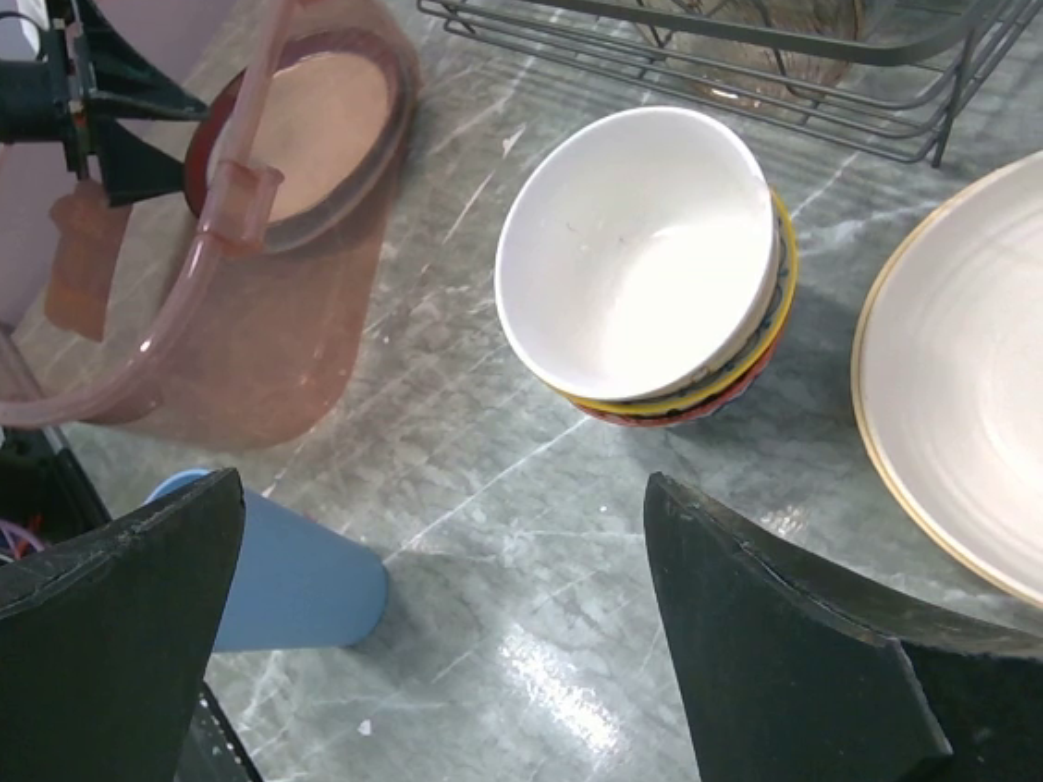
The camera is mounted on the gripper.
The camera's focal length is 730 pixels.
**Question:** From this photo, how wide is the cream bowl seen at x=637, y=256?
**Answer:** Around 11.6 centimetres

**Question:** Out of the blue cup seen at x=294, y=590 and the cream plate seen at x=969, y=385, which is closer in?
**Answer:** The cream plate

**Question:** what is distance of the cream bowl seen at x=637, y=256 to the camera
**Answer:** Around 31.6 centimetres

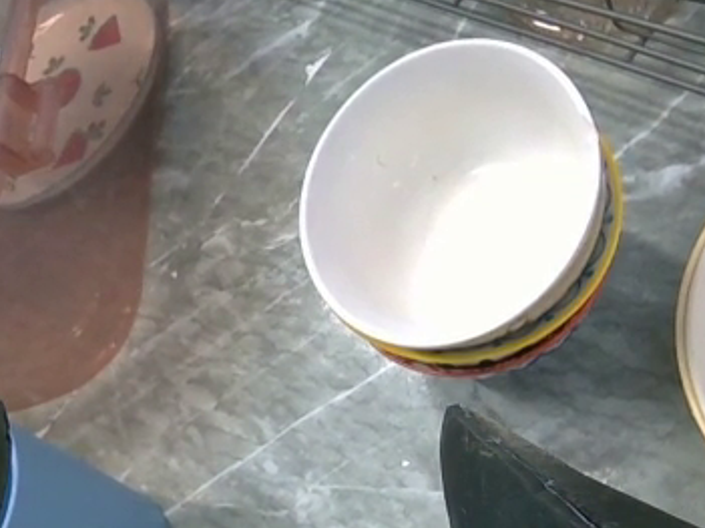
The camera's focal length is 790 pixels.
**Question:** From this photo, how wide is the stacked bowls seen at x=464, y=201?
**Answer:** Around 11.7 centimetres

**Question:** what is distance of the stacked bowls seen at x=464, y=201 to the camera
**Answer:** Around 31.7 centimetres

